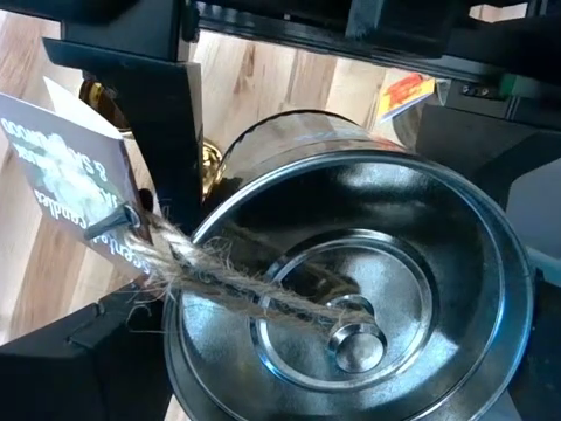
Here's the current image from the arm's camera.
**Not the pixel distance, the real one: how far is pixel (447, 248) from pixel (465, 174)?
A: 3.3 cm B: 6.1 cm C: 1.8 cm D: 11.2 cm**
B

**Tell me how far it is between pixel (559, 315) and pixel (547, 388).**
1.7 cm

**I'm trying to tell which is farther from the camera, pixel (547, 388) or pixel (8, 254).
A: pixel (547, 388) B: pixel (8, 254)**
B

